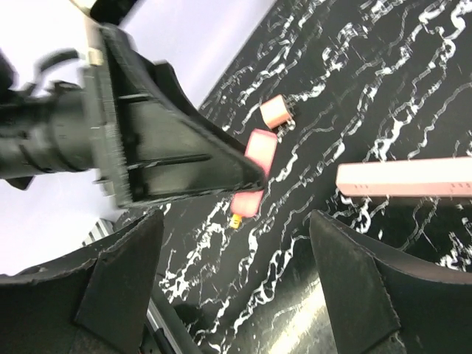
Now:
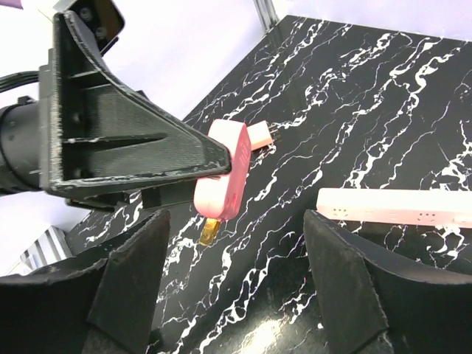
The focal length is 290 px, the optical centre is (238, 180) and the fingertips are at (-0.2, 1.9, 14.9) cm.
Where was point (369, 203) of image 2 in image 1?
[394, 177]
